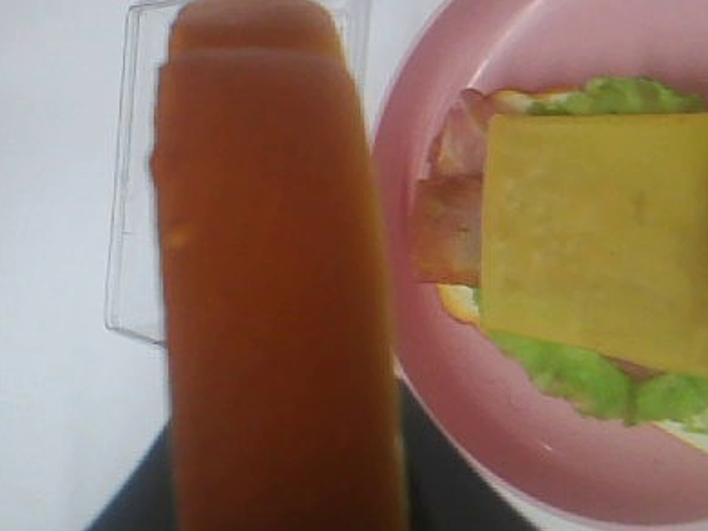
3D distance between the spot at pixel (47, 495) and the spot at pixel (299, 307) - 63.1 cm
estimated 3D distance, the spot at pixel (402, 203) to the spot at pixel (440, 472) - 29.6 cm
the spot at pixel (442, 307) depth - 37.9 cm
the spot at pixel (47, 495) distance from viewpoint - 64.9 cm
the spot at pixel (299, 307) camera range - 7.8 cm
depth offset the spot at pixel (145, 129) relative to the spot at pixel (402, 203) - 15.3 cm
